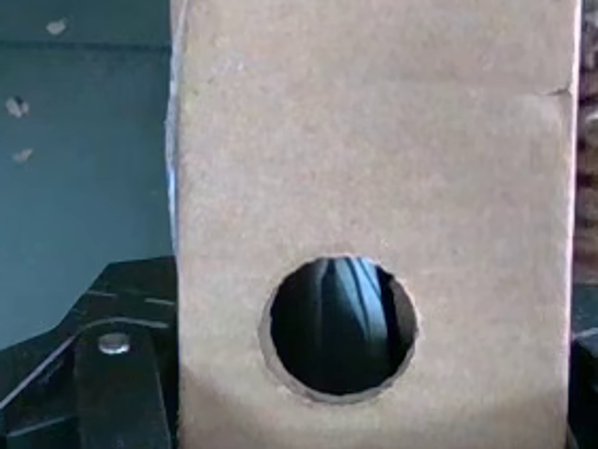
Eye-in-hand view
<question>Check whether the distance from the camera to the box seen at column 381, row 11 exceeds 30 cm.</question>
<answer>no</answer>
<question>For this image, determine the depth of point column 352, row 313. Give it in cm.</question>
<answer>roughly 11.9 cm</answer>
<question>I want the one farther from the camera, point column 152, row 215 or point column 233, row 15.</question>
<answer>point column 152, row 215</answer>
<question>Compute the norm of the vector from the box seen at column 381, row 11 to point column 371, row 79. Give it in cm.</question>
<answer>roughly 0.8 cm</answer>
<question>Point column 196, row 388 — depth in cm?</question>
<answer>roughly 11.9 cm</answer>
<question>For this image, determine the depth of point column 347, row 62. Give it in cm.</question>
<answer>roughly 11.4 cm</answer>
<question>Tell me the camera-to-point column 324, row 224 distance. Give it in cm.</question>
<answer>roughly 11.6 cm</answer>
